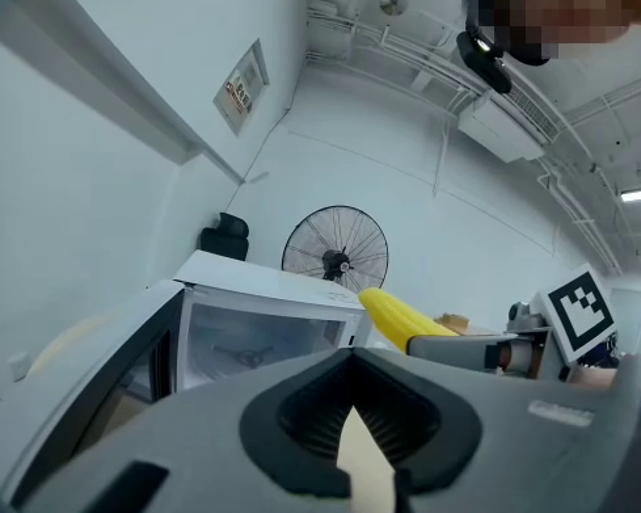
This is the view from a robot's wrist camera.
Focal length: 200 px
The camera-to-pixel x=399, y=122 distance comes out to 1.78 m.
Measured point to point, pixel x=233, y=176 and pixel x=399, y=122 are 1.75 m apart.
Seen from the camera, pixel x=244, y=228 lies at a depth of 1.61 m.
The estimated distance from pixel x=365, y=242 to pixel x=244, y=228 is 0.99 m.
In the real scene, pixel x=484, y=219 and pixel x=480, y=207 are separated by 0.15 m, point to point.
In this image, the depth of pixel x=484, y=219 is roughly 1.86 m.
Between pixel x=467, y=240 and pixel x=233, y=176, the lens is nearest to pixel x=233, y=176.
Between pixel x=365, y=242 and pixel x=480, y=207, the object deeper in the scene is pixel x=480, y=207.
